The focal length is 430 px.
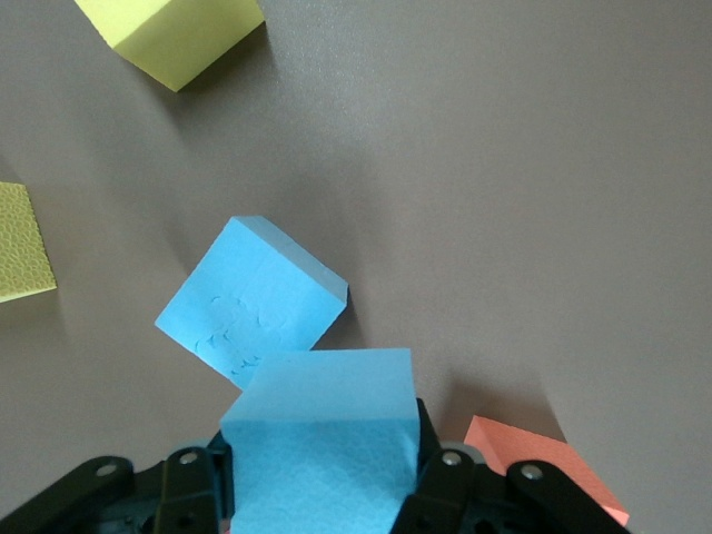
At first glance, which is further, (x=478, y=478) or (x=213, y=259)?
(x=213, y=259)

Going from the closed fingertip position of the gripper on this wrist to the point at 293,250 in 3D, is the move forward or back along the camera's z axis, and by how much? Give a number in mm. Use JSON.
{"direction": "forward", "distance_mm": 46}

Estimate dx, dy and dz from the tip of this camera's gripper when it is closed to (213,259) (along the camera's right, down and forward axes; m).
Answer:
(-0.051, -0.067, 0.016)

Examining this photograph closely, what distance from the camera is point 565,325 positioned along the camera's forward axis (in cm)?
24.6

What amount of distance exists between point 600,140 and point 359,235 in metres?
0.141

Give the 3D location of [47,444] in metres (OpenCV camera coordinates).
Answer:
(-0.188, 0.104, 0.257)

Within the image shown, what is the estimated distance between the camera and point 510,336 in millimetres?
247

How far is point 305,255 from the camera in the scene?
0.738 feet

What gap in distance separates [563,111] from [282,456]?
22.1 centimetres

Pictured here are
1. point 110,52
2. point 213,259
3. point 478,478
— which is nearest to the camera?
point 478,478

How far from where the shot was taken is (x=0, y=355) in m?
0.250

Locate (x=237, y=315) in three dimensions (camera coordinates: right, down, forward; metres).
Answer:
(-0.052, 0.019, 0.184)

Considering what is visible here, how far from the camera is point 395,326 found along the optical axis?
24.7 centimetres

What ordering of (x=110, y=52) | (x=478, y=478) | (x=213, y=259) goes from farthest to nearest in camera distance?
1. (x=110, y=52)
2. (x=213, y=259)
3. (x=478, y=478)

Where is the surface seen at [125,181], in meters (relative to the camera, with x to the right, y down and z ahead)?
(-0.130, -0.050, 0.237)

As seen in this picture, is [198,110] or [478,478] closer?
[478,478]

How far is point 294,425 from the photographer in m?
0.118

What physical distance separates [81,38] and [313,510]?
0.258 metres

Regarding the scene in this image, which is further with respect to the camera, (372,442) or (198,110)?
(198,110)

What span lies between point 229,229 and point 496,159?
0.482 ft

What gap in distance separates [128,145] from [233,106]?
62 millimetres

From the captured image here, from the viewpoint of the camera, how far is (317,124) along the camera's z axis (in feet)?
0.764

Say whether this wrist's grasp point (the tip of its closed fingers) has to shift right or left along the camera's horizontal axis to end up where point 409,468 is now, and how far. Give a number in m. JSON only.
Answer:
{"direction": "right", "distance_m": 0.024}

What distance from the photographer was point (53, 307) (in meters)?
0.246

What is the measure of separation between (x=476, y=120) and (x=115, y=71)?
7.74 inches

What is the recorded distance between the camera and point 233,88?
231 millimetres

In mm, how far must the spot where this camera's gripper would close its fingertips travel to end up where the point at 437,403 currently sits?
105
